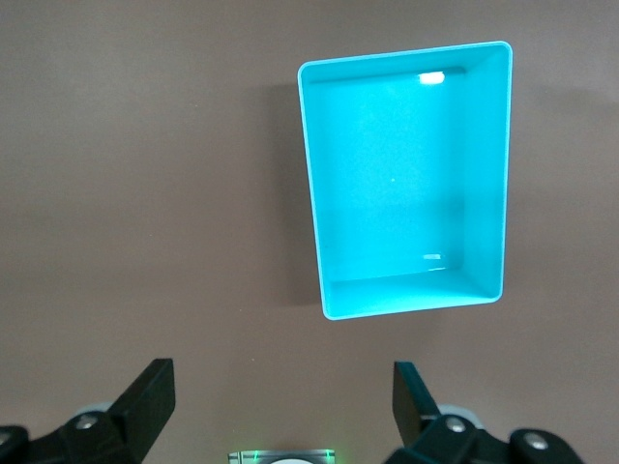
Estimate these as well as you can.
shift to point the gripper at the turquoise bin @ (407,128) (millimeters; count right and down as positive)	(150, -166)
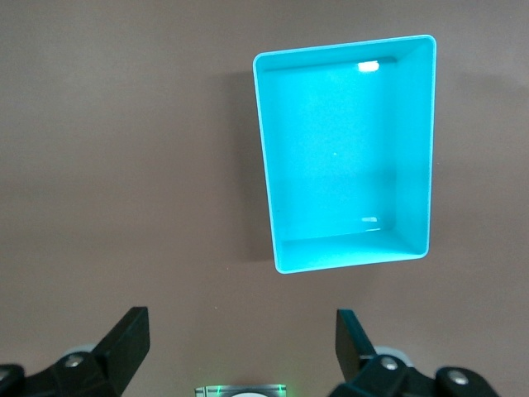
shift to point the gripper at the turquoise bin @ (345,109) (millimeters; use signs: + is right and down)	(146, -166)
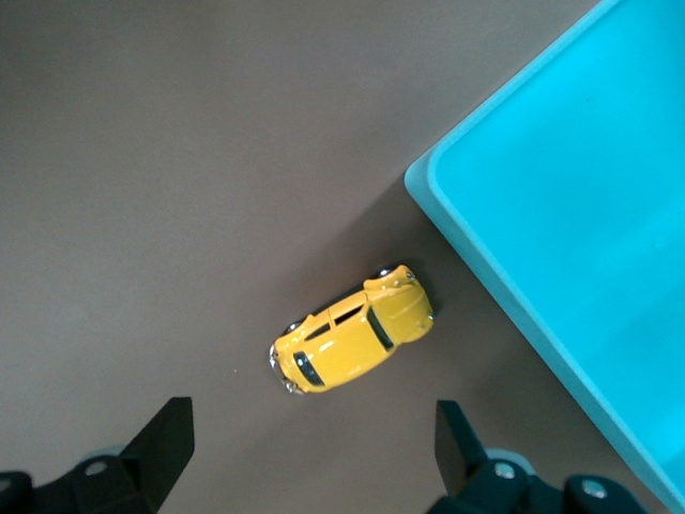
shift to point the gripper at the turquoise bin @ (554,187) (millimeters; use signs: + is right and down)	(152, -93)
